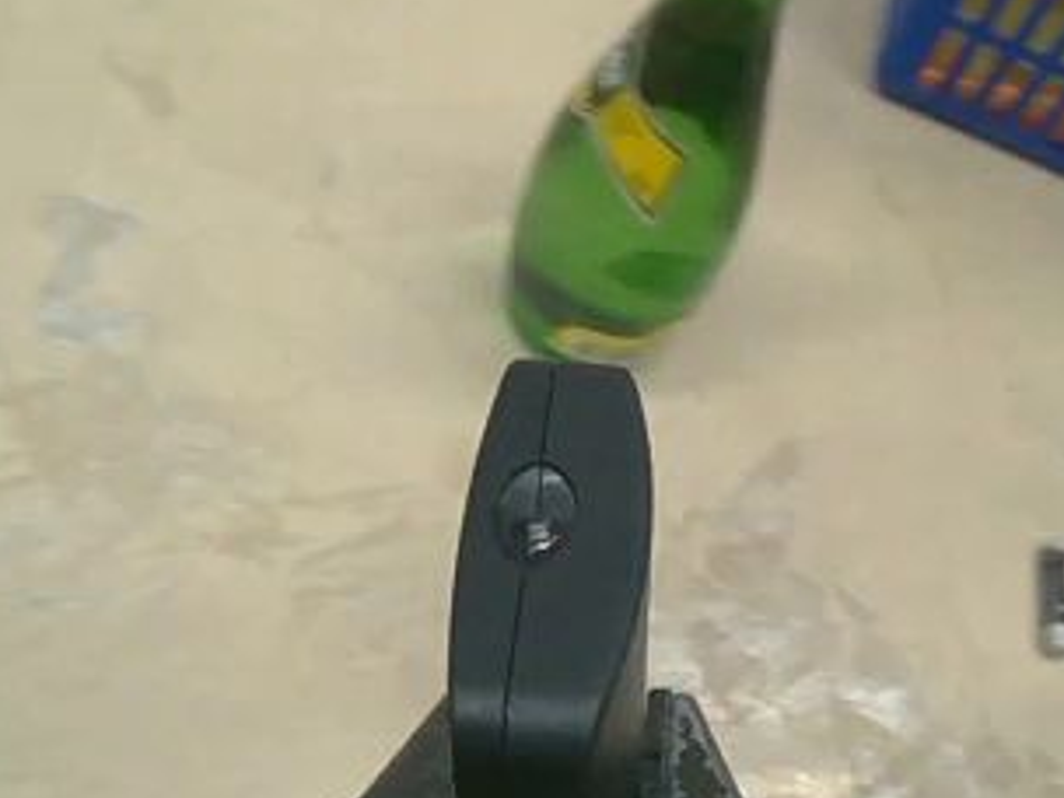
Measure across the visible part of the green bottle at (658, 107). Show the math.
Real size ~ 5.0 cm
Endpoints: (583, 82), (756, 140)
Size in the image = sqrt((756 - 583)**2 + (140 - 82)**2) = 182 px
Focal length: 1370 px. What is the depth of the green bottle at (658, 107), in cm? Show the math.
Depth = focal length * real size / size in the image = 1370 * 5.0 / 182 = 37.6 cm
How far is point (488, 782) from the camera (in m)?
0.09
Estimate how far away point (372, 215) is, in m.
0.47
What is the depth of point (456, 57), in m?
0.52
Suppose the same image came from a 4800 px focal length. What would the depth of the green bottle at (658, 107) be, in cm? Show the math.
Depth = focal length * real size / size in the image = 4800 * 5.0 / 182 = 131.9 cm
